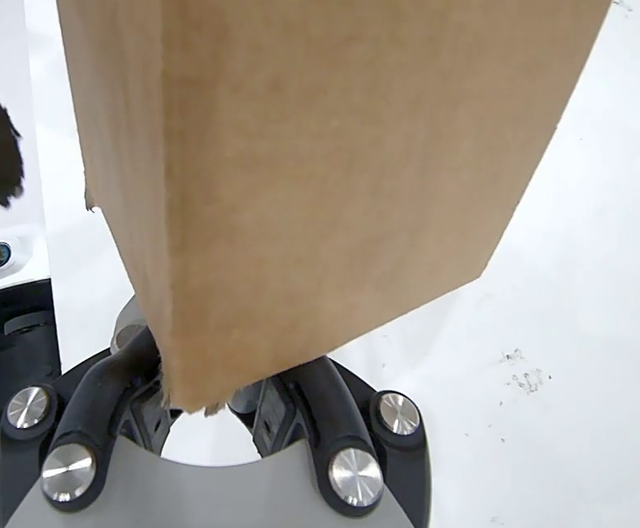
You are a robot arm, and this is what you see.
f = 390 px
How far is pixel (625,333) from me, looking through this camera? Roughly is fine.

The depth is 10in.

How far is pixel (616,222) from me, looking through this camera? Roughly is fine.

The depth is 10in.

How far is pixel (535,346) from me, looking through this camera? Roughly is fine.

The depth is 10in.

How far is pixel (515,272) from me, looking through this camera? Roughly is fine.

The depth is 10in.

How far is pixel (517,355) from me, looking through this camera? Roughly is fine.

The depth is 10in.

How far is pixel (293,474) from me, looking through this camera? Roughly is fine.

The depth is 3in.

